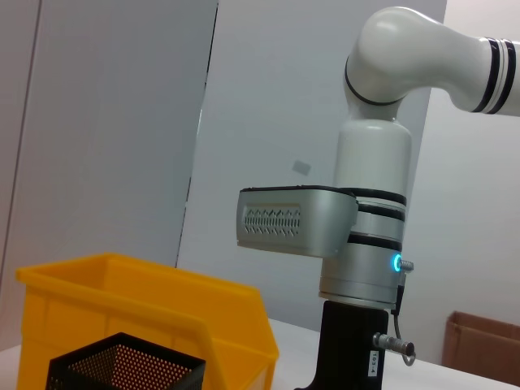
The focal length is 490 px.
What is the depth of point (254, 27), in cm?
89.9
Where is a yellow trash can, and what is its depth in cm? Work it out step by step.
Pixel: (82, 301)
Edge pixels: (23, 322), (267, 322)
Apparent size = 267 - 23 = 244 px
Physical size ≈ 22.9 cm
Distance = focal length × physical size / apparent size = 490 × 22.9 / 244 = 46.0 cm
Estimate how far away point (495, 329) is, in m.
2.517
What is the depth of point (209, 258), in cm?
91.8
